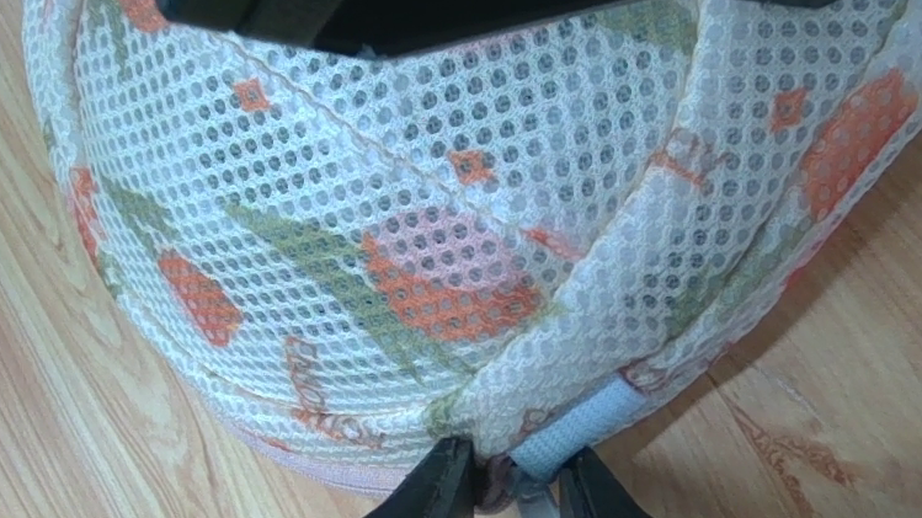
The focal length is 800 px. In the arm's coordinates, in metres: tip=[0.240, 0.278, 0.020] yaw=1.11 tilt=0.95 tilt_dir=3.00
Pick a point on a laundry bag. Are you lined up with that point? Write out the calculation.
Laundry bag: at (457, 240)
Spot straight below the gripper: (516, 466)
Gap right in the picture ≈ 0.002 m
Gap up in the picture ≈ 0.038 m
Picture right, in the arm's axes = (cos(yaw), sin(yaw)) = (cos(1.11), sin(1.11)) = (0.445, 0.896)
Picture up, in the arm's axes = (-sin(yaw), cos(yaw)) = (-0.896, 0.445)
Move = gap right × picture right + gap up × picture up = 0.002 × (0.445, 0.896) + 0.038 × (-0.896, 0.445) = (-0.033, 0.019) m
Target = tip + move = (0.240, 0.278) + (-0.033, 0.019) = (0.207, 0.297) m
Distance to move = √((-0.033)² + 0.019²) = 0.038 m
Lined up (within 0.02 m)? 0.038 ≥ 0.02, so no
